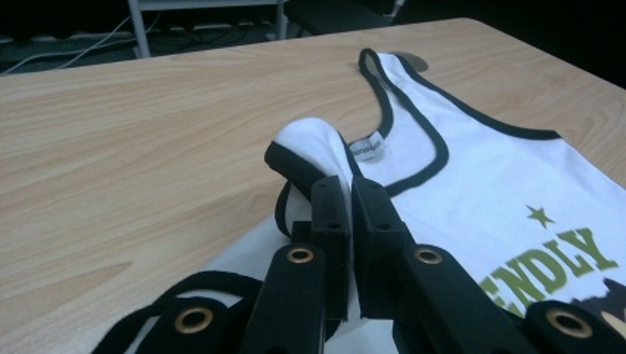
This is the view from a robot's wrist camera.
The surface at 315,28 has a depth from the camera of 1104 mm.
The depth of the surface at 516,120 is 305 mm.
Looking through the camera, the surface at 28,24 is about 1503 mm away.
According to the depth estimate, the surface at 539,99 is 346 mm from the camera.
